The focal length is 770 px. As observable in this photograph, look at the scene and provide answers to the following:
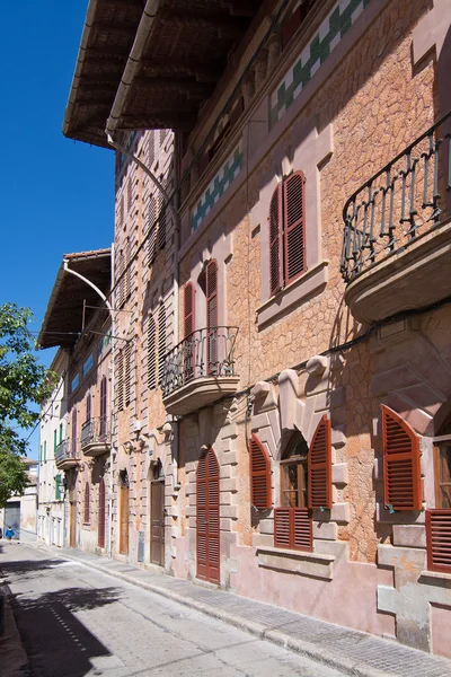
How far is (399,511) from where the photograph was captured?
27.1 ft

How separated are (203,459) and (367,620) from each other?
711cm

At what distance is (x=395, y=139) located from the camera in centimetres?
895

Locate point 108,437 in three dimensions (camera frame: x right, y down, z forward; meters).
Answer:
(-3.98, 3.37, 26.16)

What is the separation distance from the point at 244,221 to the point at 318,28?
3.77 metres

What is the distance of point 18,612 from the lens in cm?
1357

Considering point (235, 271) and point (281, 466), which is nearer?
point (281, 466)

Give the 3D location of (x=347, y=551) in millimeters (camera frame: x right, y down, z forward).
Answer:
(1503, 2612, 9414)

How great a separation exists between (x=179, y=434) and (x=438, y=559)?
10.2 meters

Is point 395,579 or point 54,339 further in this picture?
point 54,339

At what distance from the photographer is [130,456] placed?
2270cm

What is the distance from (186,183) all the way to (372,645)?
12.3 meters

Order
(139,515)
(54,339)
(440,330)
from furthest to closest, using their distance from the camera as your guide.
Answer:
(54,339), (139,515), (440,330)

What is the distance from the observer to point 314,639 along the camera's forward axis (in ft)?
28.9

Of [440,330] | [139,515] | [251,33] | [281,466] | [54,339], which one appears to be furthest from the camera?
[54,339]

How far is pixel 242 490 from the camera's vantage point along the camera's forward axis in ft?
43.6

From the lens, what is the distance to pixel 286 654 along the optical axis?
28.1ft

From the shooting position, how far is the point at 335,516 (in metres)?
9.68

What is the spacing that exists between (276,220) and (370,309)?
425cm

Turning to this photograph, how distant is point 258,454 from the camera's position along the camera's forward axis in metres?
12.3

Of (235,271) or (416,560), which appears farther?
(235,271)

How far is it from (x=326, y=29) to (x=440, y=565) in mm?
7354

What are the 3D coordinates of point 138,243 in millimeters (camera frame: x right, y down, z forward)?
(-2614, -2850, 22922)
